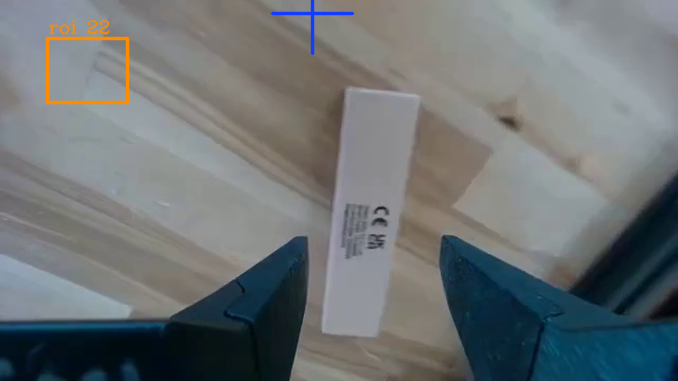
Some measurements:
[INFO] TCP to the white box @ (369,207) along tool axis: 4.8 cm
